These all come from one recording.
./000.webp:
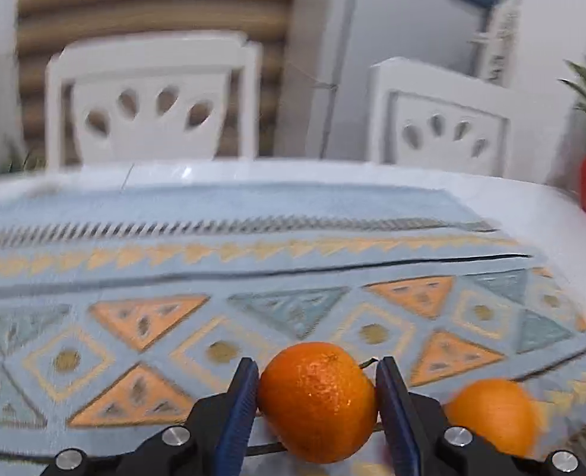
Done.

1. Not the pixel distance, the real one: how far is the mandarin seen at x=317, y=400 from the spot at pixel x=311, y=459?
approximately 2.5 cm
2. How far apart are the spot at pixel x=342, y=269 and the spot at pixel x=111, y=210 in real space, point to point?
approximately 23.5 cm
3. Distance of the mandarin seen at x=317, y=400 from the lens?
approximately 10.3 cm
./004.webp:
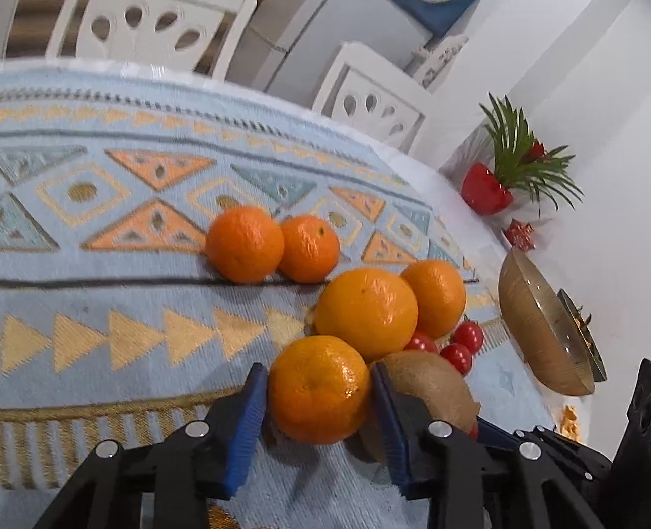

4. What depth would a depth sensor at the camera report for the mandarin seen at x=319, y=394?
approximately 10.5 cm
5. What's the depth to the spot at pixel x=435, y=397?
approximately 11.6 cm
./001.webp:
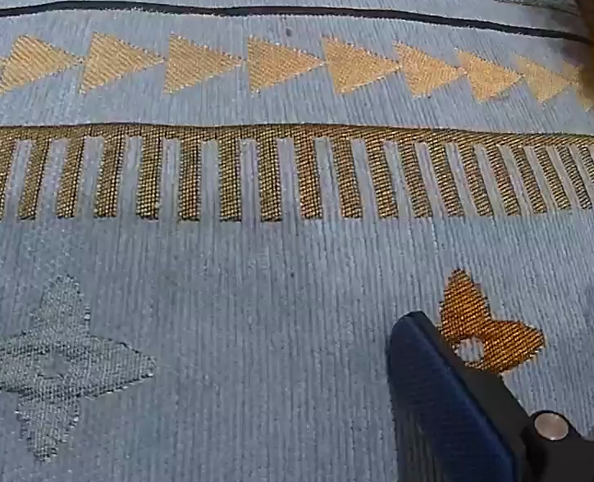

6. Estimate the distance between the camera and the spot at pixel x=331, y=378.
approximately 11.5 cm
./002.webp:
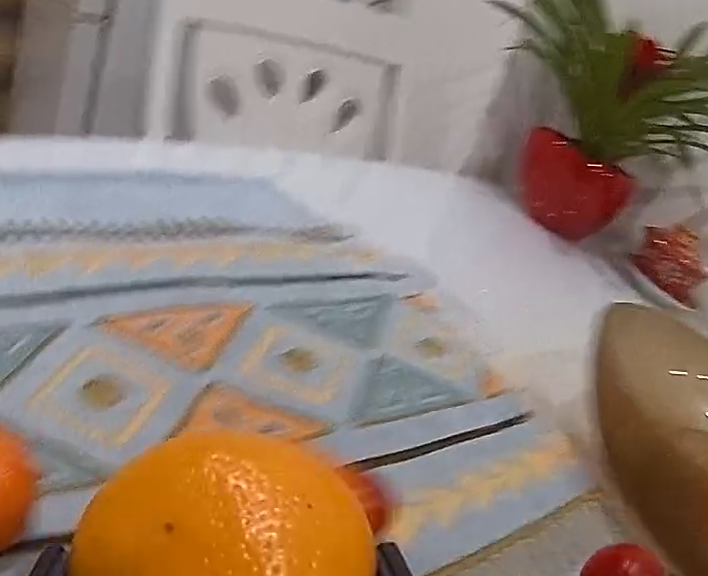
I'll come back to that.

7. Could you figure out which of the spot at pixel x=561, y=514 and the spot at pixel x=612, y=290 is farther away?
the spot at pixel x=612, y=290
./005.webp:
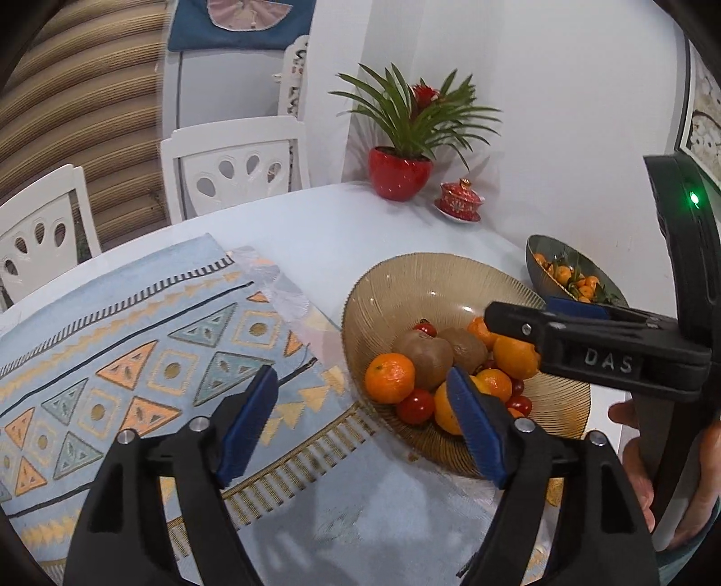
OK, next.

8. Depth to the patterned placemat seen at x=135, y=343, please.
approximately 22.1 cm
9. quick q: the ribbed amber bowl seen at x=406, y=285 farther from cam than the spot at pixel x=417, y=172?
no
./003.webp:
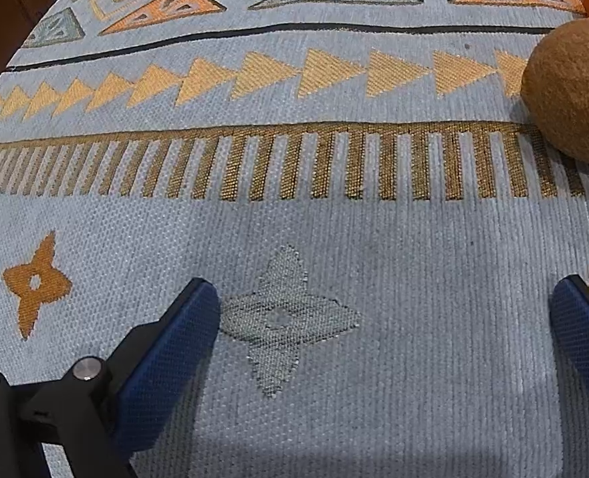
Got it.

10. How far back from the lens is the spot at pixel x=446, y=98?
approximately 13.9 cm
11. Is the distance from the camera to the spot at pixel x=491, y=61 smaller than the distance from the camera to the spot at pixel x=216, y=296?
no
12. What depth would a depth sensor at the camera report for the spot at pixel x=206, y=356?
approximately 11.8 cm
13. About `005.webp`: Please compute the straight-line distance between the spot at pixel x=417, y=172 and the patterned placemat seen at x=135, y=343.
approximately 60.6 cm
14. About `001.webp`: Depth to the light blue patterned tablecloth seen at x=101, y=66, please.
approximately 14.7 cm
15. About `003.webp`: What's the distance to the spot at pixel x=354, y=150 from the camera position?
approximately 13.6 cm
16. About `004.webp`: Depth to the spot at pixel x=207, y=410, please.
approximately 11.3 cm
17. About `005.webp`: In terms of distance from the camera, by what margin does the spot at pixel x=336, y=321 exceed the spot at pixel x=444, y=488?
approximately 13.5 cm
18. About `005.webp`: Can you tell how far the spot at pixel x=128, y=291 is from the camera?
approximately 28.2 cm
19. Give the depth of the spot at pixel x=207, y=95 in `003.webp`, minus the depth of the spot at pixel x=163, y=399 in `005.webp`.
-3.1 cm
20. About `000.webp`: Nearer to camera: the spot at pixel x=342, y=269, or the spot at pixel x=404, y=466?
the spot at pixel x=404, y=466
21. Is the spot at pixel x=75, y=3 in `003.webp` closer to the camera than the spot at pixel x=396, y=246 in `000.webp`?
yes
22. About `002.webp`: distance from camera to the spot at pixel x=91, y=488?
approximately 20.7 cm
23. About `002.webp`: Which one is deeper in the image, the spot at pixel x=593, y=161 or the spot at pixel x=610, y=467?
the spot at pixel x=593, y=161
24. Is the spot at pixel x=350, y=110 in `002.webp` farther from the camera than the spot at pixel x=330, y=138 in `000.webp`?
no
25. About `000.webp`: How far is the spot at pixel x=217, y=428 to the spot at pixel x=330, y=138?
approximately 112.4 cm
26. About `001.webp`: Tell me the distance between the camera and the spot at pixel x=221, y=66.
approximately 15.5 cm
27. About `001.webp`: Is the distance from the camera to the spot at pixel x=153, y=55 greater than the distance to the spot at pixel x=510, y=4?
no
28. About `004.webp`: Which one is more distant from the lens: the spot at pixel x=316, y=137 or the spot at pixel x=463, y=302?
the spot at pixel x=316, y=137
